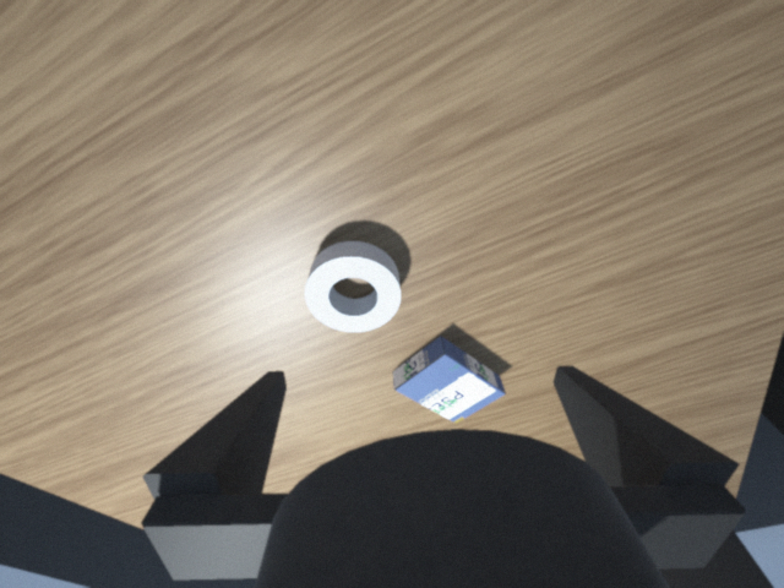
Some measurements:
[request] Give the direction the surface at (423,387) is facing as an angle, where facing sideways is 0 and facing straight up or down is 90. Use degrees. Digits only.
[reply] 90
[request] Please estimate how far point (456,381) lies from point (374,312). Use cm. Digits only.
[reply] 9.7
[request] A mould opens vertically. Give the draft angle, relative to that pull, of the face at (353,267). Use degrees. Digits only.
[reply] 90
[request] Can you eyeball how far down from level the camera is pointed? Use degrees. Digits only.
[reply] 52
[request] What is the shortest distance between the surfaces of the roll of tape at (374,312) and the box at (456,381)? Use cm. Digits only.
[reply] 5.3
